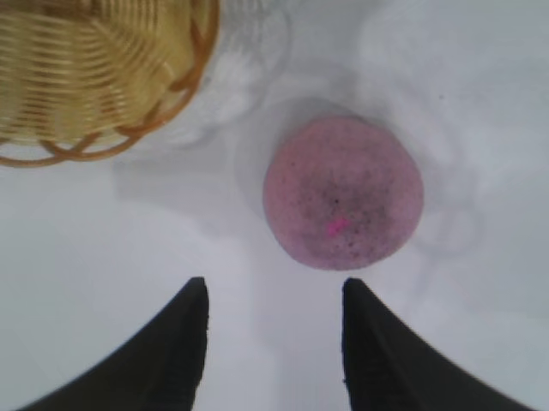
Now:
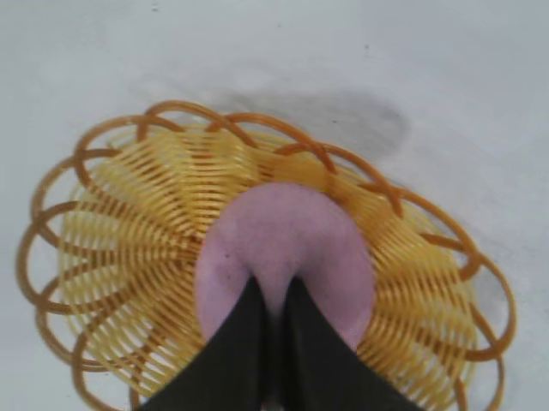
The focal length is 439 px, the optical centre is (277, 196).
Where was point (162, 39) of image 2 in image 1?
out of view
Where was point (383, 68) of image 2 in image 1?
out of view
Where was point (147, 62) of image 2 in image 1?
out of view
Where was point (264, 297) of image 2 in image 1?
on the gripper
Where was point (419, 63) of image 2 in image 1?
out of view
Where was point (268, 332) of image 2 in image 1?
on the gripper
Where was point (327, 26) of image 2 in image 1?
out of view
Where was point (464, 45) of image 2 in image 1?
out of view
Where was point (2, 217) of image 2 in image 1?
out of view
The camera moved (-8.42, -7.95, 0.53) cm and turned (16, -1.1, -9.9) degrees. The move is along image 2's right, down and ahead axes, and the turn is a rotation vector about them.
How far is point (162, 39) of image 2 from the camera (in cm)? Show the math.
Same point in image 1: out of view, so can't triangulate
Estimated depth ~ 20.3 cm
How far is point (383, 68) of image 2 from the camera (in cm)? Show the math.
Same point in image 1: out of view, so can't triangulate
Estimated depth ~ 19.8 cm
